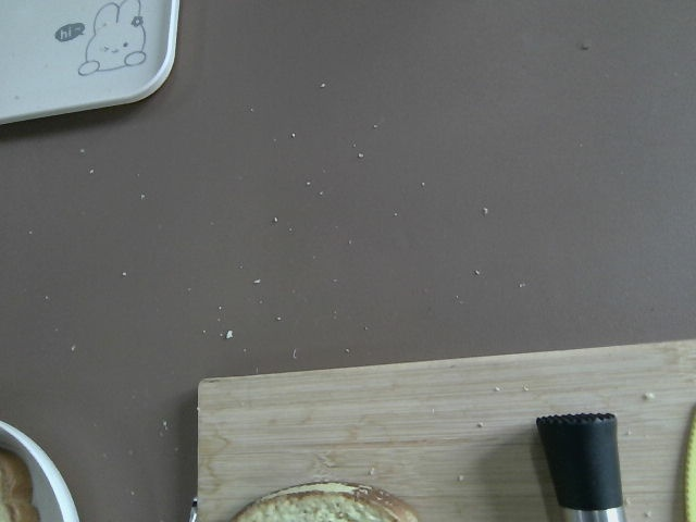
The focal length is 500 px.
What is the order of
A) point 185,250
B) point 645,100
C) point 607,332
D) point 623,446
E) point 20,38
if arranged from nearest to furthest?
point 623,446
point 607,332
point 645,100
point 185,250
point 20,38

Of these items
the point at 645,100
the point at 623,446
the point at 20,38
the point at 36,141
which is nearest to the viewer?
the point at 623,446

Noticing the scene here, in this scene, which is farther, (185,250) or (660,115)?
(185,250)

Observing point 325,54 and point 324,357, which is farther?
point 325,54

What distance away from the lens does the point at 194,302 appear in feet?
1.043

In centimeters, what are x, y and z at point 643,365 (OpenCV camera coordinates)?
(13.6, 4.9, 23.2)

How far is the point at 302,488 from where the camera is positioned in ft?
0.789

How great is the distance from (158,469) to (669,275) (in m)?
0.301

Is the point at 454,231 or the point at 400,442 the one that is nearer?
the point at 400,442

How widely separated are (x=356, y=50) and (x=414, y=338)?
191 mm

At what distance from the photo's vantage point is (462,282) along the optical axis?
0.278 m

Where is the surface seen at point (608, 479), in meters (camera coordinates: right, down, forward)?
(0.104, 0.088, 0.201)

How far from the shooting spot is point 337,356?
0.286m

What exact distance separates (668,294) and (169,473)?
0.290 m

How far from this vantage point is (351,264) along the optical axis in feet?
0.975

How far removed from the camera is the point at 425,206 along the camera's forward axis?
29.4cm

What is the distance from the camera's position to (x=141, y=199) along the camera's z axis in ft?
1.137

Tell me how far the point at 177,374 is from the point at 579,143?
0.272 metres

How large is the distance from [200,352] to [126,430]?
2.60 inches

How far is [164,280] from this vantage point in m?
0.327

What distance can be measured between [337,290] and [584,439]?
148 mm

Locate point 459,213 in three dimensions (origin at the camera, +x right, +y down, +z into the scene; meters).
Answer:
(0.063, -0.026, 0.288)

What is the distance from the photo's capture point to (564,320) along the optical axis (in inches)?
10.25
